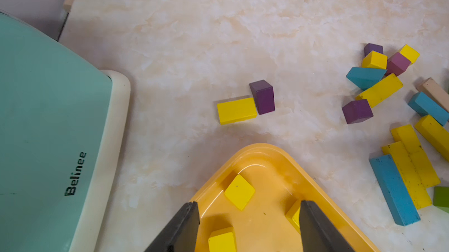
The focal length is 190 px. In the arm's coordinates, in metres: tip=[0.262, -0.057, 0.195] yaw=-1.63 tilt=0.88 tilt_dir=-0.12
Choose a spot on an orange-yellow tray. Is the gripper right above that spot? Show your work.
Orange-yellow tray: at (268, 239)
Spot straight below the gripper: (238, 202)
Gap right in the picture ~ 0.041 m
Gap up in the picture ~ -0.044 m
Picture right, in the arm's axes = (cos(yaw), sin(yaw)) = (cos(-1.63), sin(-1.63)) = (-0.059, -0.998)
Picture up, in the arm's axes = (-sin(yaw), cos(yaw)) = (0.998, -0.059)
Move = gap right * picture right + gap up * picture up = 0.041 * (-0.059, -0.998) + (-0.044) * (0.998, -0.059) = (-0.046, -0.038) m
Target = tip + move = (0.262, -0.057) + (-0.046, -0.038) = (0.216, -0.095) m
Distance to move = sqrt((-0.046)**2 + (-0.038)**2) = 0.060 m
Lined up (within 0.02 m)? 0.060 >= 0.02, so no
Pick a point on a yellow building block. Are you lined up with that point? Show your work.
Yellow building block: at (235, 110)
Spot straight below the gripper: (238, 202)
Gap right in the picture ~ -0.008 m
Gap up in the picture ~ 0.123 m
Picture right, in the arm's axes = (cos(yaw), sin(yaw)) = (cos(-1.63), sin(-1.63)) = (-0.059, -0.998)
Picture up, in the arm's axes = (-sin(yaw), cos(yaw)) = (0.998, -0.059)
Move = gap right * picture right + gap up * picture up = -0.008 * (-0.059, -0.998) + 0.123 * (0.998, -0.059) = (0.123, 0.001) m
Target = tip + move = (0.262, -0.057) + (0.123, 0.001) = (0.385, -0.056) m
Distance to move = sqrt(0.123**2 + 0.001**2) = 0.123 m
Lined up (within 0.02 m)? 0.123 >= 0.02, so no
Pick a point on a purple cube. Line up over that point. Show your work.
Purple cube: at (260, 87)
Spot straight below the gripper: (238, 202)
Gap right in the picture ~ 0.033 m
Gap up in the picture ~ 0.156 m
Picture right, in the arm's axes = (cos(yaw), sin(yaw)) = (cos(-1.63), sin(-1.63)) = (-0.059, -0.998)
Picture up, in the arm's axes = (-sin(yaw), cos(yaw)) = (0.998, -0.059)
Move = gap right * picture right + gap up * picture up = 0.033 * (-0.059, -0.998) + 0.156 * (0.998, -0.059) = (0.154, -0.042) m
Target = tip + move = (0.262, -0.057) + (0.154, -0.042) = (0.416, -0.099) m
Distance to move = sqrt(0.154**2 + (-0.042)**2) = 0.160 m
Lined up before moving (within 0.02 m)? 0.160 >= 0.02, so no
